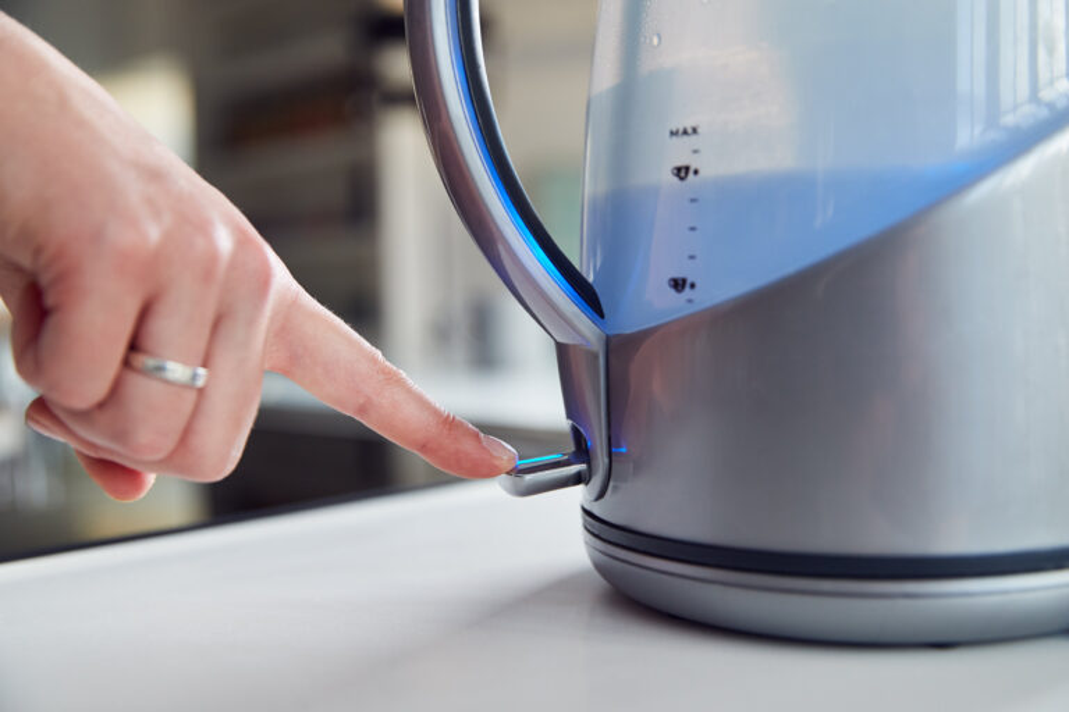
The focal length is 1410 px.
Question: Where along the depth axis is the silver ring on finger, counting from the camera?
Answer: About 324 mm.

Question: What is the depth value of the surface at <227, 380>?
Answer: It's 335 mm away.

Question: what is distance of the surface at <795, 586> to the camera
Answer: I'd say 346 mm.

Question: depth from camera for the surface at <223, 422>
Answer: Approximately 339 mm.

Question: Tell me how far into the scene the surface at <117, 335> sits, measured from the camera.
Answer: Its depth is about 316 mm.

